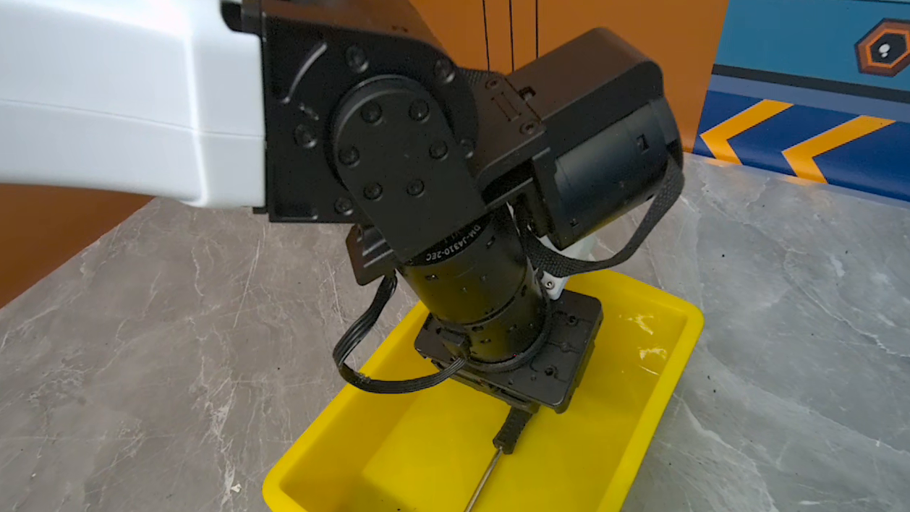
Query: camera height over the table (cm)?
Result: 33.4 cm
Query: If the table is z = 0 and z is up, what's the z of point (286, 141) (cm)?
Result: 26.8 cm
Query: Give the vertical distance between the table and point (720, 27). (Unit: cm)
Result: 11.0 cm
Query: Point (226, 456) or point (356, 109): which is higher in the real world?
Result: point (356, 109)
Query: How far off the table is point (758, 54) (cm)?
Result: 9.1 cm
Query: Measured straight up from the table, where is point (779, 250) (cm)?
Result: 0.0 cm
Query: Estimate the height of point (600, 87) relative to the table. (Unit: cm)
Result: 24.5 cm
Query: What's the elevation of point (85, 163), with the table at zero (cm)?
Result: 27.5 cm
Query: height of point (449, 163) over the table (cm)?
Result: 24.9 cm
